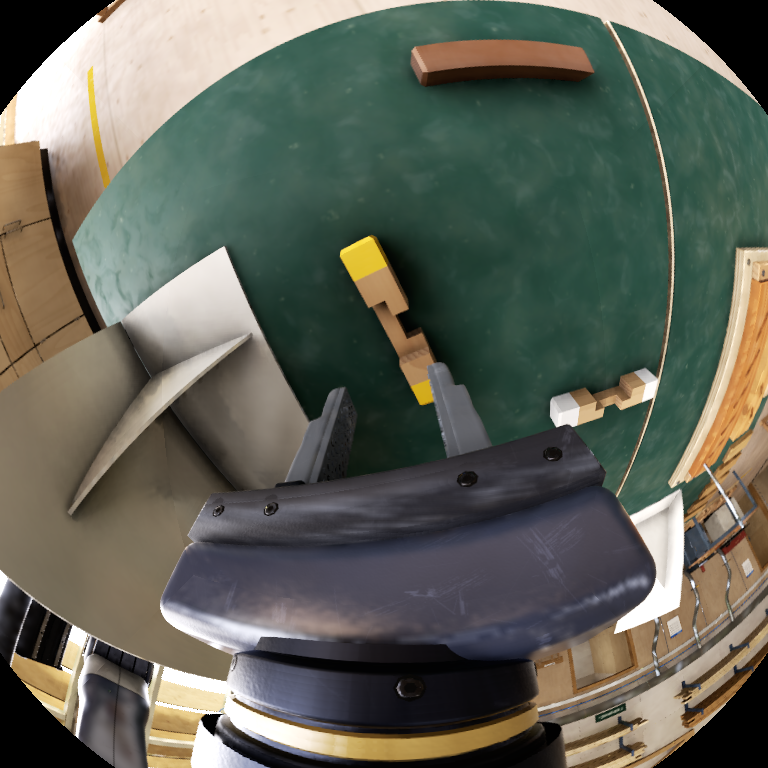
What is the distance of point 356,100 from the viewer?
0.428 feet

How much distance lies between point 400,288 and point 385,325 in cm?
3.3

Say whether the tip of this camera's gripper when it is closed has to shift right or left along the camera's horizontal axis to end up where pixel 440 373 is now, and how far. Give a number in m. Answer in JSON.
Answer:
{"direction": "right", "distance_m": 0.024}

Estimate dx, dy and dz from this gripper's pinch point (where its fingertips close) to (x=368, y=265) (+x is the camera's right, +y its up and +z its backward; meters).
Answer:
(-0.014, 0.085, -0.025)

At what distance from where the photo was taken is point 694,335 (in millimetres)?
198

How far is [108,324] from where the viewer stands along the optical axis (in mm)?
235

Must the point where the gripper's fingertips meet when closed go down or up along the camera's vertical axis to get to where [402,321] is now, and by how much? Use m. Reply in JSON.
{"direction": "up", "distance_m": 0.056}

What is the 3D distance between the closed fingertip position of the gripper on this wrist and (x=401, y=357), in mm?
81

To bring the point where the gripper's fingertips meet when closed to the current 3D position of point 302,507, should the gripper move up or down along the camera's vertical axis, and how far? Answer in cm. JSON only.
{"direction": "down", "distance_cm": 2.7}

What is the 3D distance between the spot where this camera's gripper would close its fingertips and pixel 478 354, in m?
0.12

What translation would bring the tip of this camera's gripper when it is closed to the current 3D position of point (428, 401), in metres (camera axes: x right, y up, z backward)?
(0.035, -0.011, -0.084)

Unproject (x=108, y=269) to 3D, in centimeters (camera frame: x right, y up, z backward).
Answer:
(-32.0, 13.3, -19.6)

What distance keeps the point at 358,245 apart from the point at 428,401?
0.453 feet

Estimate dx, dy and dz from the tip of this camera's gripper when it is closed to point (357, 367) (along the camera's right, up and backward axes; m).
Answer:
(-0.028, 0.019, -0.099)

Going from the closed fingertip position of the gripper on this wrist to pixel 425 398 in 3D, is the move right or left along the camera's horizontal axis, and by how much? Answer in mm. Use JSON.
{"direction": "right", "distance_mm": 32}

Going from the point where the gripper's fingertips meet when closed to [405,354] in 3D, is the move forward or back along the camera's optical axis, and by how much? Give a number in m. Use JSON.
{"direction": "forward", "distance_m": 0.075}

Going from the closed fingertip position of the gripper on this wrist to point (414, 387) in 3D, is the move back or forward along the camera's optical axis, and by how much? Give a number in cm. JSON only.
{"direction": "forward", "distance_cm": 7.7}

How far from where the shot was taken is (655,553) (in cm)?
36.2

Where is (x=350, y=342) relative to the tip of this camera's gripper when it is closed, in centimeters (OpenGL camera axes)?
(-3.3, 4.0, -8.5)

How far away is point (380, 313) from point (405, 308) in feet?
0.08
